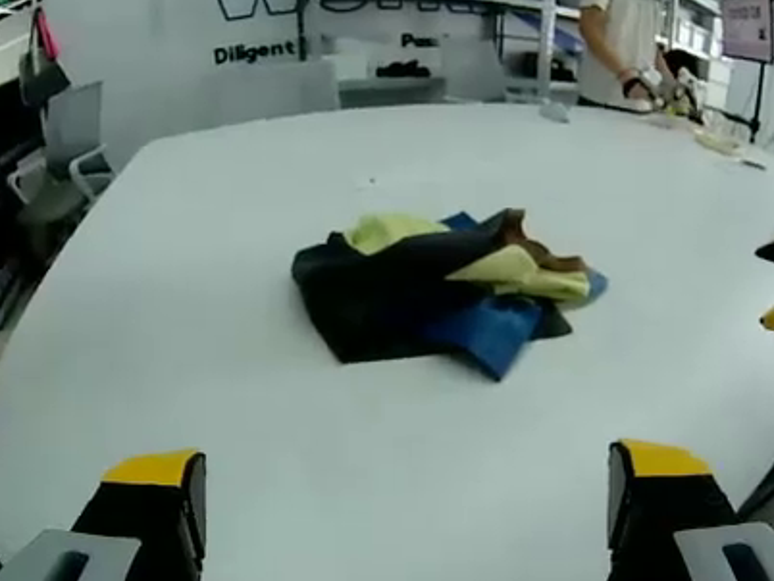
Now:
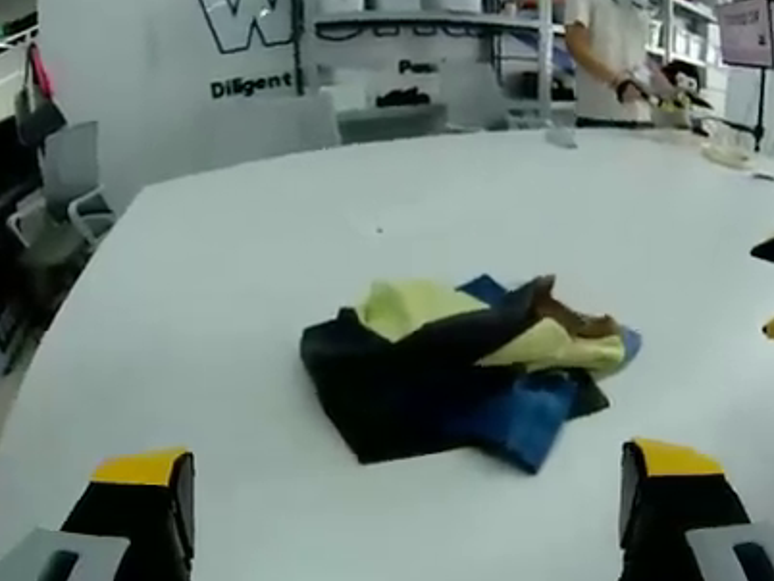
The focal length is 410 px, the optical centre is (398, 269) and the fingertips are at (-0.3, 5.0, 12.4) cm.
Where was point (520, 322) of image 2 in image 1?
[488, 244]
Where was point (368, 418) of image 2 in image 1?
[348, 323]
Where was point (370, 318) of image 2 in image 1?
[357, 241]
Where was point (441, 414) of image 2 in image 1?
[414, 322]
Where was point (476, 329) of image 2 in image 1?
[448, 248]
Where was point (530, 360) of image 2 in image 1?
[497, 281]
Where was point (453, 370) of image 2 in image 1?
[425, 283]
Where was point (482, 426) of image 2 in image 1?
[450, 334]
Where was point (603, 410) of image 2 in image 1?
[566, 336]
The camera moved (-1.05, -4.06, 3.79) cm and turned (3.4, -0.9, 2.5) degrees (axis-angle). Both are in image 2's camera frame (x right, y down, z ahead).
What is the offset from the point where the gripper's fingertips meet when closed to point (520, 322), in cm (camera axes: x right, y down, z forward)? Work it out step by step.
Same point in image 1: (488, 244)
Lens distortion: small
With the camera's turn undone = (488, 244) rotated by (-3.4, 0.9, -2.5) degrees = (494, 264)
Parallax in y = 264 - 322 = -58 px
Pixels from centre = 264 - 269 = -5 px
Depth = (focal length · move down - pixels from centre · move ahead) / parallax = (410 · (-4.06) - (-5) · 3.79) / (-58) = (-1664.6 - (-18.95)) / (-58) = -1645.65 / (-58) = 28.4 cm
Right of the camera ≈ 8.7 cm
Down from the camera ≈ 3.8 cm
From the fingertips = (right, down, depth) - fingertips = (8.7, 3.8, 28.4) - (-0.3, 5.0, 12.4) = (9.0, -1.2, 16.0) cm
Between the fingers? no
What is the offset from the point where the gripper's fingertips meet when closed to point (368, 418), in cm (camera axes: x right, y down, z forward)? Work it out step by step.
Same point in image 1: (348, 323)
Lens distortion: too large to triangulate
Depth ≈ 26.6 cm
Right of the camera ≈ -2.1 cm
Down from the camera ≈ 10.1 cm
From the fingertips = (right, down, depth) - fingertips = (-2.1, 10.1, 26.6) - (-0.3, 5.0, 12.4) = (-1.8, 5.1, 14.2) cm
Between the fingers? no
